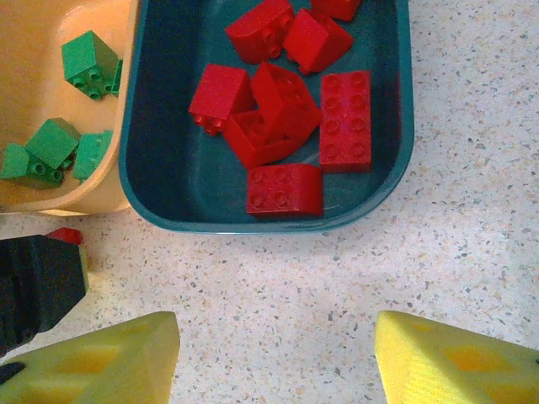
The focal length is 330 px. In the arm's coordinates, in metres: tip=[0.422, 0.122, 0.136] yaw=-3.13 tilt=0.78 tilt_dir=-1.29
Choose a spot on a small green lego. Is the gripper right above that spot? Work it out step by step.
Small green lego: pixel (23, 168)
Where the gripper would land: (326, 313)
Error right in the image ≈ -0.230 m
Error up in the image ≈ 0.111 m
Image right, in the arm's axes = (cos(yaw), sin(yaw)) = (cos(-3.13), sin(-3.13)) = (-1.000, -0.012)
Image up, in the arm's axes = (-sin(yaw), cos(yaw)) = (0.012, -1.000)
Move = error right * image right + error up * image up = -0.230 * (-1.000, -0.012) + 0.111 * (0.012, -1.000) = (0.231, -0.108) m
Target = tip + move = (0.422, 0.122) + (0.231, -0.108) = (0.653, 0.014) m
Length of the move = sqrt(0.231^2 + (-0.108)^2) = 0.255 m
Lined up (within 0.02 m)? 0.255 >= 0.02, so no
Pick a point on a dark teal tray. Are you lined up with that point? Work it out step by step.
Dark teal tray: pixel (184, 180)
Where the gripper would land: (326, 313)
Error right in the image ≈ -0.098 m
Error up in the image ≈ 0.094 m
Image right, in the arm's axes = (cos(yaw), sin(yaw)) = (cos(-3.13), sin(-3.13)) = (-1.000, -0.012)
Image up, in the arm's axes = (-sin(yaw), cos(yaw)) = (0.012, -1.000)
Move = error right * image right + error up * image up = -0.098 * (-1.000, -0.012) + 0.094 * (0.012, -1.000) = (0.099, -0.093) m
Target = tip + move = (0.422, 0.122) + (0.099, -0.093) = (0.521, 0.029) m
Length of the move = sqrt(0.099^2 + (-0.093)^2) = 0.136 m
Lined up (within 0.02 m)? 0.136 >= 0.02, so no
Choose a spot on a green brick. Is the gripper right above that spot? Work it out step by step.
Green brick: pixel (55, 142)
Where the gripper would land: (326, 313)
Error right in the image ≈ -0.212 m
Error up in the image ≈ 0.134 m
Image right, in the arm's axes = (cos(yaw), sin(yaw)) = (cos(-3.13), sin(-3.13)) = (-1.000, -0.012)
Image up, in the arm's axes = (-sin(yaw), cos(yaw)) = (0.012, -1.000)
Move = error right * image right + error up * image up = -0.212 * (-1.000, -0.012) + 0.134 * (0.012, -1.000) = (0.214, -0.131) m
Target = tip + move = (0.422, 0.122) + (0.214, -0.131) = (0.636, -0.009) m
Length of the move = sqrt(0.214^2 + (-0.131)^2) = 0.251 m
Lined up (within 0.02 m)? 0.251 >= 0.02, so no
